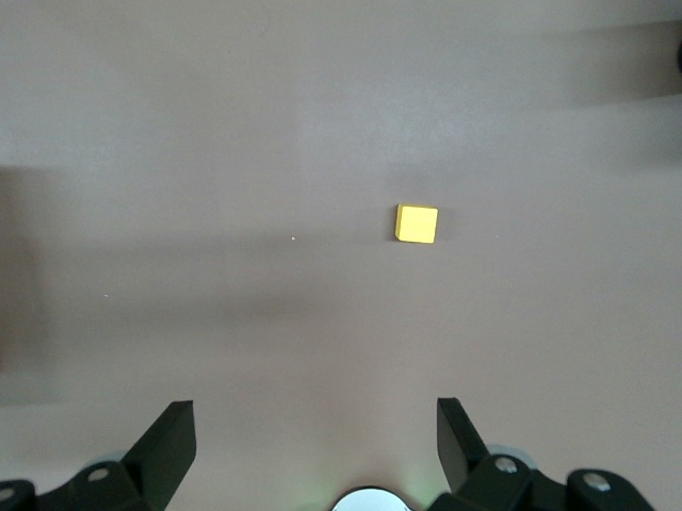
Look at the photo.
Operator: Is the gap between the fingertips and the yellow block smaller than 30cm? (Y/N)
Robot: N
